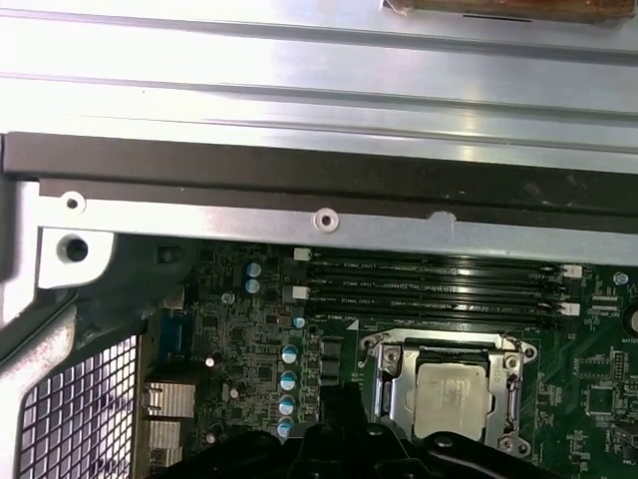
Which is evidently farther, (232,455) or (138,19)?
(138,19)

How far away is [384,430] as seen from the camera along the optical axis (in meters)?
0.11

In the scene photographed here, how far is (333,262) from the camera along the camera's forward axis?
0.22 metres

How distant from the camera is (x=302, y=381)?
22.5 cm

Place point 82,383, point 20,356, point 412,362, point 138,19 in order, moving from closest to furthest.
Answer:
1. point 20,356
2. point 82,383
3. point 412,362
4. point 138,19

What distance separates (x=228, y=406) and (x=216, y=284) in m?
0.07

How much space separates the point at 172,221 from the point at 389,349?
0.565 ft

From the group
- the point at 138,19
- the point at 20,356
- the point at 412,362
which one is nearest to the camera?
the point at 20,356

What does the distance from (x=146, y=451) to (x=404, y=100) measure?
0.823ft

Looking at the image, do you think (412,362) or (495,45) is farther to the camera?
(495,45)

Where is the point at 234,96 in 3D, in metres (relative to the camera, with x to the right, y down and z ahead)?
(-0.052, -0.094, 0.252)

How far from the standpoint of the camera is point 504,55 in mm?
252

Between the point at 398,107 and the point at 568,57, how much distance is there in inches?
4.55

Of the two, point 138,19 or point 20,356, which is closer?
point 20,356

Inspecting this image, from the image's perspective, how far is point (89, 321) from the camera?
105 mm

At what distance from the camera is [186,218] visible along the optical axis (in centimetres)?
7.7

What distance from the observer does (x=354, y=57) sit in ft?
0.82

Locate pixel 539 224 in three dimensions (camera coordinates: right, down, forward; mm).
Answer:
(44, -4, 78)

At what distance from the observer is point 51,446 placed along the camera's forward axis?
0.13 meters

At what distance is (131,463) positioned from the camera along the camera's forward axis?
18.7 centimetres

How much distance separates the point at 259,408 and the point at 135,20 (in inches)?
9.84

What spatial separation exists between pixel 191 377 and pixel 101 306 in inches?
4.28

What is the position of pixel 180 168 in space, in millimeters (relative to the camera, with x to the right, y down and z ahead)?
(-26, -14, 76)
